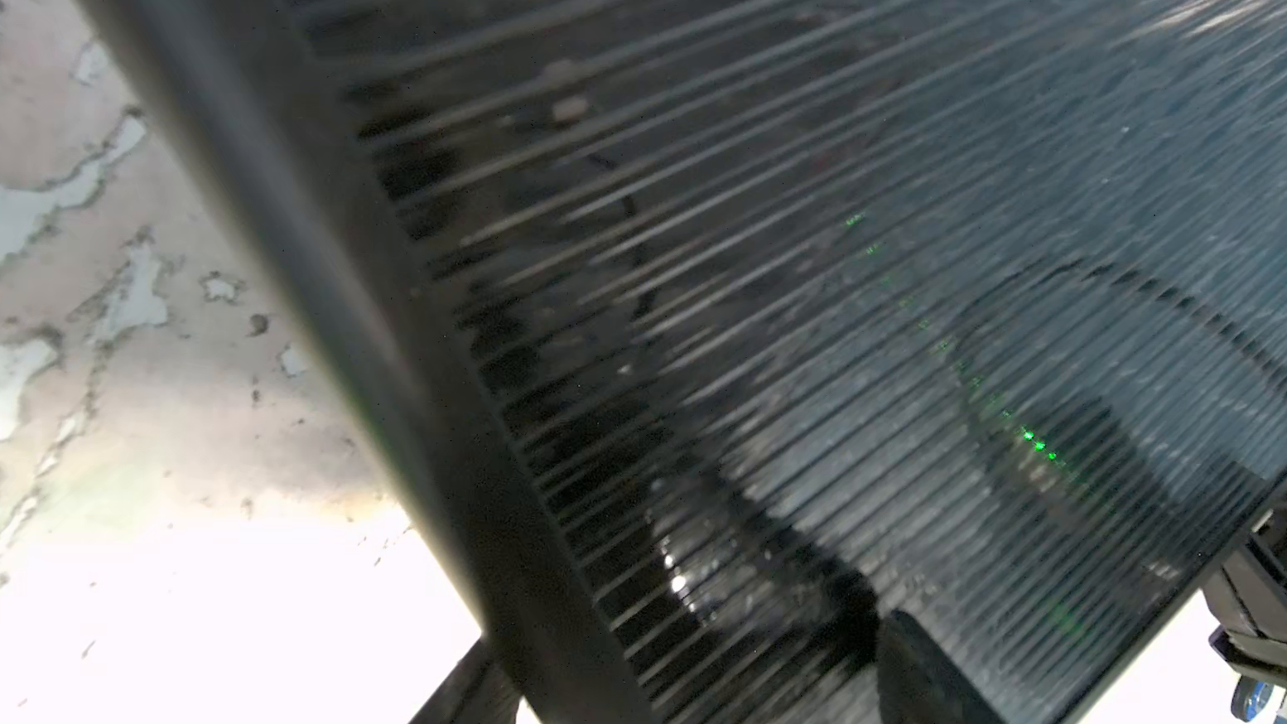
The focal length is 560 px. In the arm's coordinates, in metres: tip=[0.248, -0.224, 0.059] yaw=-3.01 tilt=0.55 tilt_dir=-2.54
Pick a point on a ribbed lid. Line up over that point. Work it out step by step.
Ribbed lid: at (868, 162)
Where the gripper would land: (706, 601)
Error right in the image ≈ 0.019 m
Error up in the image ≈ 0.068 m
Image right, in the arm's axes = (cos(yaw), sin(yaw)) = (cos(-3.01), sin(-3.01)) = (-0.991, -0.131)
Image up, in the arm's axes = (-sin(yaw), cos(yaw)) = (0.131, -0.991)
Move = error right × image right + error up × image up = 0.019 × (-0.991, -0.131) + 0.068 × (0.131, -0.991) = (-0.010, -0.070) m
Goal = tip + move = (0.248, -0.224) + (-0.010, -0.070) = (0.238, -0.294) m
Length of the move = √((-0.010)² + (-0.070)²) = 0.071 m
Lined up before the move (within 0.02 m)? 0.071 ≥ 0.02, so no
